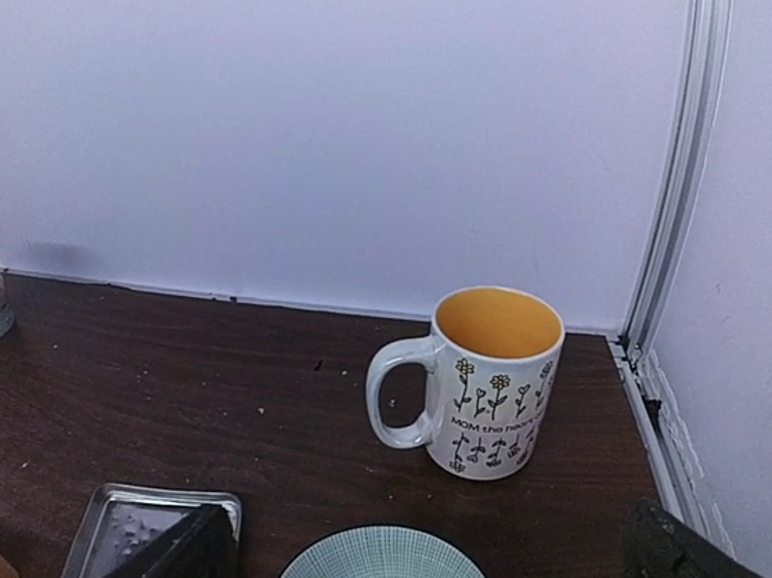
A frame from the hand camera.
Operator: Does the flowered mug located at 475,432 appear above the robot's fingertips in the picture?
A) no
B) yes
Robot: B
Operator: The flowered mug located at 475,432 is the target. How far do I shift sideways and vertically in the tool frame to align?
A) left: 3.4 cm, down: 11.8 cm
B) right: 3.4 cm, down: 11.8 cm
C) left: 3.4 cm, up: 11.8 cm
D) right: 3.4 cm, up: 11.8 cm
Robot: B
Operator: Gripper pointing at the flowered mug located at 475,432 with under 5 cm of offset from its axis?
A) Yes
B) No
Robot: B
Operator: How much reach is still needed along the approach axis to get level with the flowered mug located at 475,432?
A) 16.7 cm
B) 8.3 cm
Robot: A
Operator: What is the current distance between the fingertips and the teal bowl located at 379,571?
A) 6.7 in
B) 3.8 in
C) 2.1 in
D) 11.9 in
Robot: A
